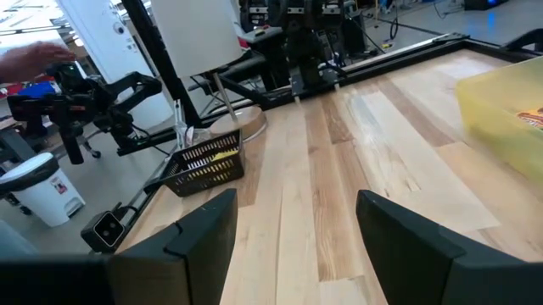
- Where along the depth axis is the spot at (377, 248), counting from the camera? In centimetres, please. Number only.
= 8.7
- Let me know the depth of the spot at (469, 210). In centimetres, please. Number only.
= 27.8
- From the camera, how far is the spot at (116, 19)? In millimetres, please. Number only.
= 3763
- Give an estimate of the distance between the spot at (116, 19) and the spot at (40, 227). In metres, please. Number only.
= 2.803
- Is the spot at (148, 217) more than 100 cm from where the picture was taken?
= No.
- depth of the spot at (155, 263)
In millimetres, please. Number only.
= 47
